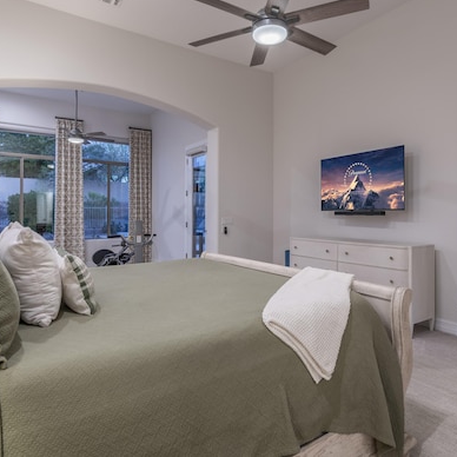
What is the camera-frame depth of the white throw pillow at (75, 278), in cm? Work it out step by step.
Edges: (71, 253), (81, 315)
Physical span across the line of sight: about 28.0 cm
Span in pixels = sqrt((81 - 71)^2 + (315 - 253)^2) = 63 px
Focal length: about 350 px
Depth = focal length * physical span / span in pixels = 350 * 28.0 / 63 = 155.6 cm
